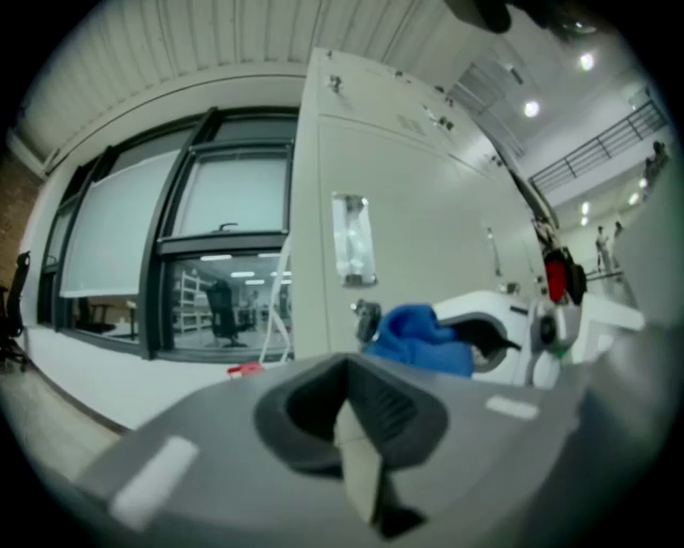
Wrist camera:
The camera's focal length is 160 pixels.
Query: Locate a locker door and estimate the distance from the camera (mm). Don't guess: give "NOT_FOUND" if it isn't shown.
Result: (426, 215), 207 millimeters
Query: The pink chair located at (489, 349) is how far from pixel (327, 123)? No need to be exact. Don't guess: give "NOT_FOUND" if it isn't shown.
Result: NOT_FOUND
